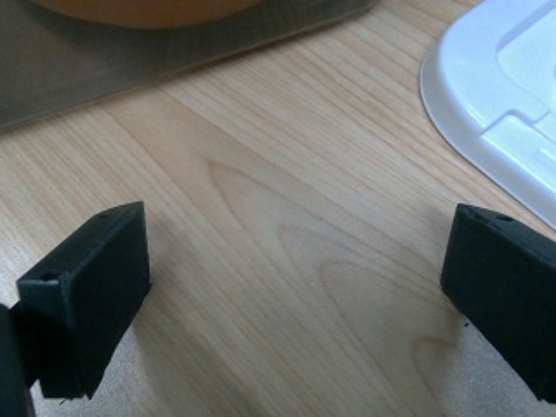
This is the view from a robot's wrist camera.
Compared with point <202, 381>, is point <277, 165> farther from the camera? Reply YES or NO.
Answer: YES
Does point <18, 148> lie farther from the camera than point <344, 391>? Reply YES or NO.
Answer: YES
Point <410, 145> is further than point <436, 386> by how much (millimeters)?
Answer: Approx. 33mm
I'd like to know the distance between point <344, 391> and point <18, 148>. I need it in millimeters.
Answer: Approx. 122mm
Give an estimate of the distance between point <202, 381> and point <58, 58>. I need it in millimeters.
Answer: Approx. 112mm
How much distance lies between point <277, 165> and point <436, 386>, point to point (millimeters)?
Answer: Approx. 73mm
